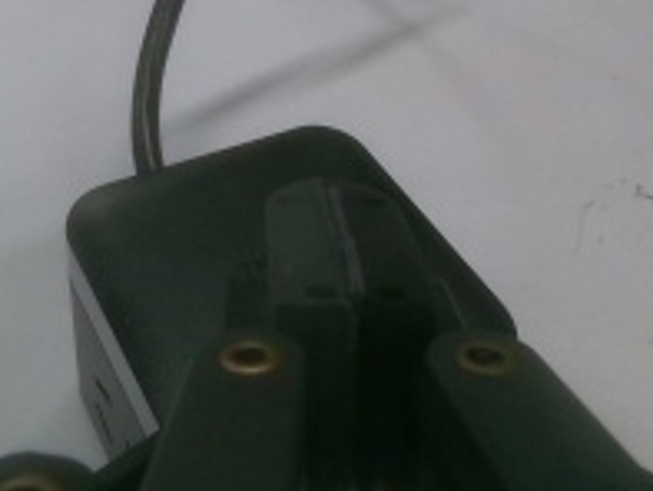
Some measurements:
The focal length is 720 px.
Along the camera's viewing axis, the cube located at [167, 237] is 11.5 cm out.
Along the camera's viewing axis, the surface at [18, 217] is 18.0 cm out.
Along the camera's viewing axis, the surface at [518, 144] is 24.4 cm out.
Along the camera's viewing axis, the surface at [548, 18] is 30.0 cm out.
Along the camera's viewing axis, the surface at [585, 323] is 20.1 cm out.
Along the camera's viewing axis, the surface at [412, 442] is 8.2 cm out.
